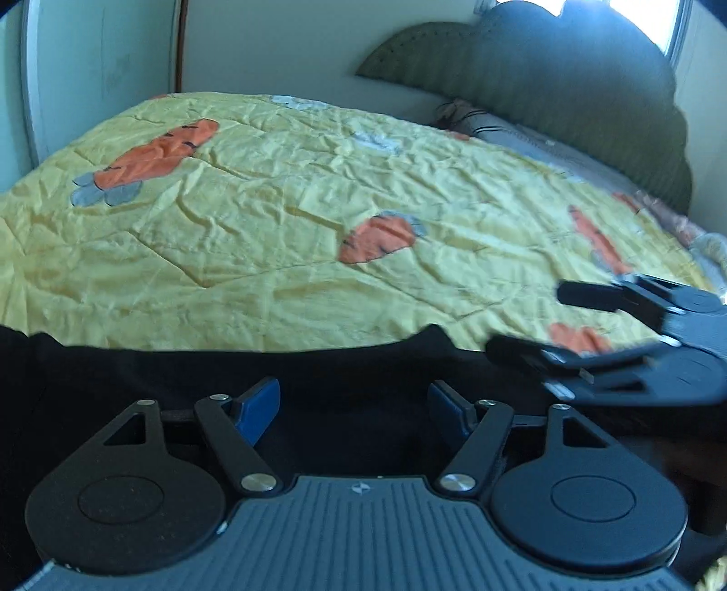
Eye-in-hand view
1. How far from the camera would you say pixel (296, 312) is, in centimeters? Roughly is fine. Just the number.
20
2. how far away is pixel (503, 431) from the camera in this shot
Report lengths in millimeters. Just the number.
80
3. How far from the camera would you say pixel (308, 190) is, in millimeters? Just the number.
292
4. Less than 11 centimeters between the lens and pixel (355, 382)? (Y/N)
N
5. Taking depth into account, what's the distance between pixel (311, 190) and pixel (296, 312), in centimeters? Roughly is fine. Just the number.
15
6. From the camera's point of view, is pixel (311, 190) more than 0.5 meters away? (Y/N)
N
